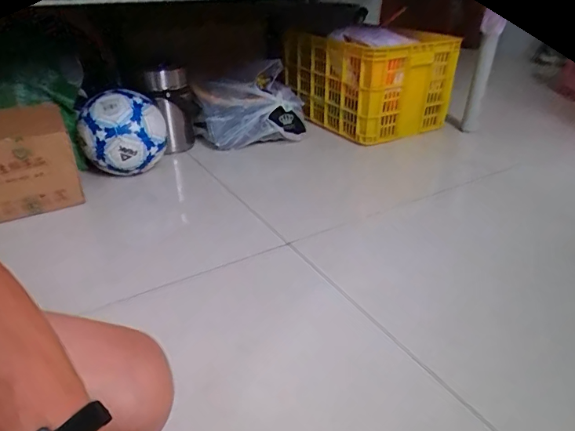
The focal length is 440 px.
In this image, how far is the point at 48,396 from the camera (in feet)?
1.03

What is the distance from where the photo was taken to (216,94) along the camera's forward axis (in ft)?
3.87

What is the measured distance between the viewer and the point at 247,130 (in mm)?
1199

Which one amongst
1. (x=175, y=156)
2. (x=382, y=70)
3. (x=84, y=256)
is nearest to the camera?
(x=84, y=256)

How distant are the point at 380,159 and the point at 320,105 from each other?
10.01 inches

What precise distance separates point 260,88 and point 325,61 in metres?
0.21

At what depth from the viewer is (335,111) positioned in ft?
4.18

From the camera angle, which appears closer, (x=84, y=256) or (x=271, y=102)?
(x=84, y=256)

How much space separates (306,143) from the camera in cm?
131.9

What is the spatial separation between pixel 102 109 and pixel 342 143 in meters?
0.67

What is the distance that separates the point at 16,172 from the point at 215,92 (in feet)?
1.77

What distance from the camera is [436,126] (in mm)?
1212

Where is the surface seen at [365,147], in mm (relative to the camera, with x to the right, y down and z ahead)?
(228, -198, 1267)

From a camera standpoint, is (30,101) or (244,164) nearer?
(30,101)

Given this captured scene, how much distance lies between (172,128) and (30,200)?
41.6 centimetres

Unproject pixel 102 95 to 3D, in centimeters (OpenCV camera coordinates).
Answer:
(-40.1, -26.1, 94.5)

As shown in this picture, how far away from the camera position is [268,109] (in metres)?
1.21

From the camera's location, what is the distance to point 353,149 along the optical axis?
128.3 cm

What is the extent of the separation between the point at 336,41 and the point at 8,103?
83.2 cm

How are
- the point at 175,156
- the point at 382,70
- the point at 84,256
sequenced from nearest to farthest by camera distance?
the point at 84,256 → the point at 382,70 → the point at 175,156

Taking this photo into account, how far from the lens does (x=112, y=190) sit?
42.68 inches

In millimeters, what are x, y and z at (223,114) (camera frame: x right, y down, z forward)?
(-170, -268, 1149)
